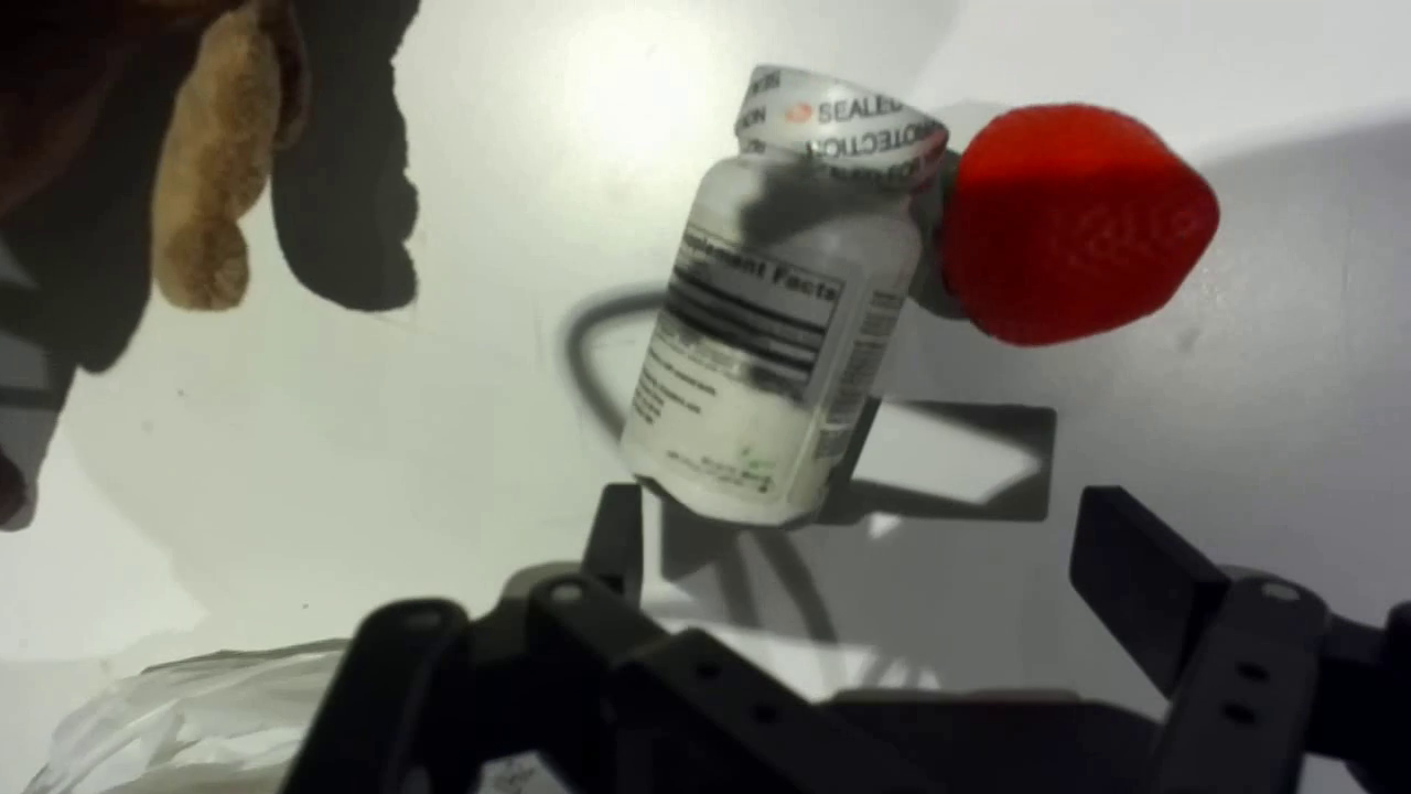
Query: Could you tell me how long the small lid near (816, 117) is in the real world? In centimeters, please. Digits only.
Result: 3.9
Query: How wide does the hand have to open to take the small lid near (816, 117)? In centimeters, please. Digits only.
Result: 1.5
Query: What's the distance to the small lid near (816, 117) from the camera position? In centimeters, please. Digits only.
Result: 14.1
